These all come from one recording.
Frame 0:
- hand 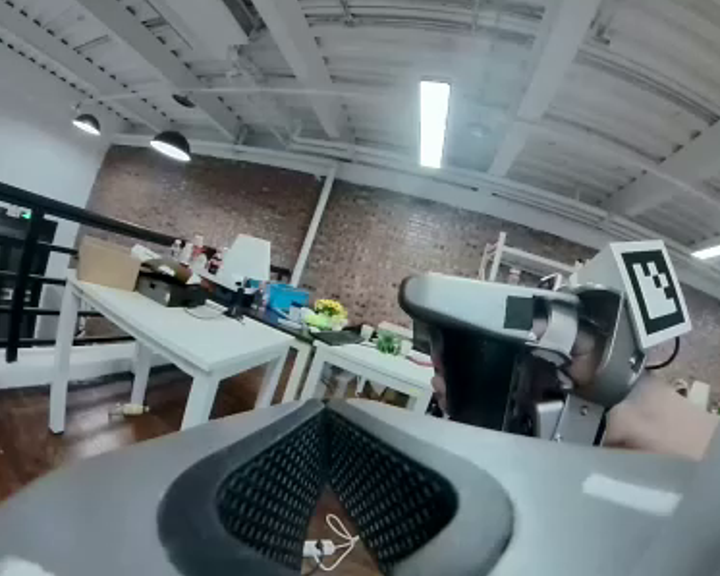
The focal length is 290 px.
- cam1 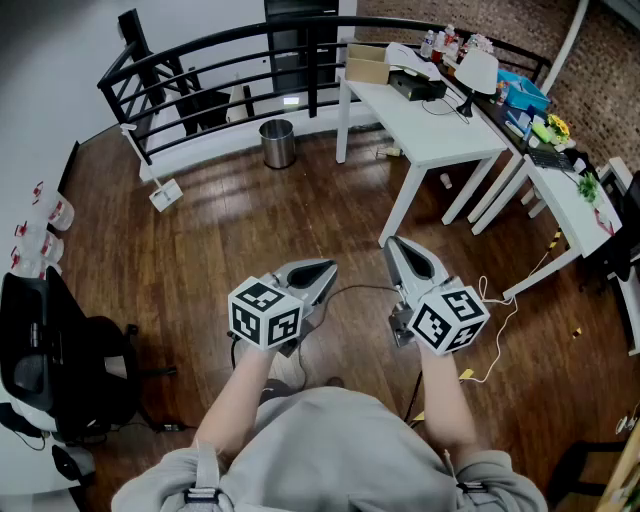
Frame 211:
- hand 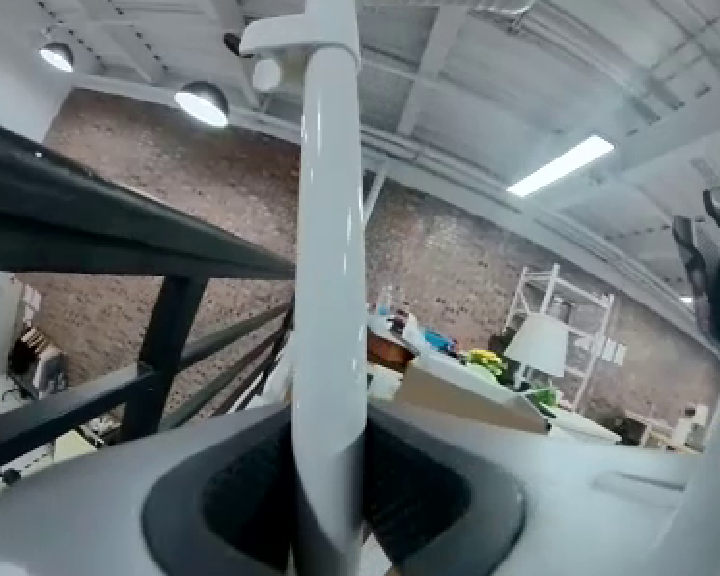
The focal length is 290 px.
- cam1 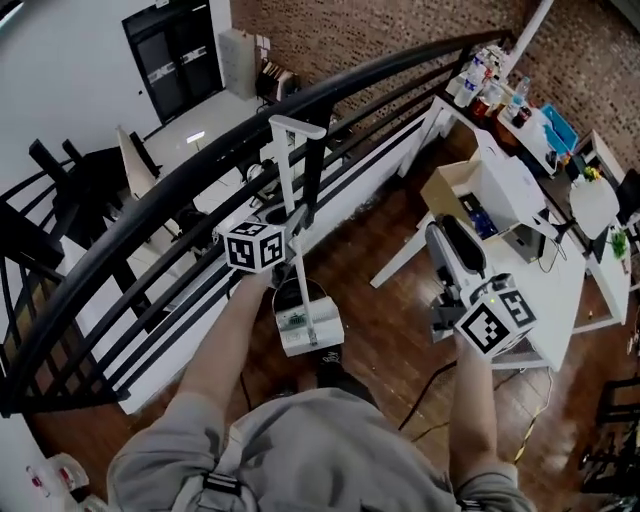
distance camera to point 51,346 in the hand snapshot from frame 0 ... 1.12 meters
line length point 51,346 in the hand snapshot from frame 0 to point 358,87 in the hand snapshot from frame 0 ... 3.36 meters
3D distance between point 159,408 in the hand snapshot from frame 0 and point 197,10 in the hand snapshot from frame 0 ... 2.81 meters
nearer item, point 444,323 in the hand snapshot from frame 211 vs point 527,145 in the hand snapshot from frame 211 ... point 527,145 in the hand snapshot from frame 211
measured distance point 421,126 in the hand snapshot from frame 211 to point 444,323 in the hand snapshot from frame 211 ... 2.31 meters
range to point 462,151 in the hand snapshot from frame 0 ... 3.30 meters
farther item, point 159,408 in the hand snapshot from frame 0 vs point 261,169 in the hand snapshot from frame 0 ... point 261,169 in the hand snapshot from frame 0
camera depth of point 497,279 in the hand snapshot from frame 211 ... 3.52 meters
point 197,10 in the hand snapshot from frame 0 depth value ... 1.43 meters
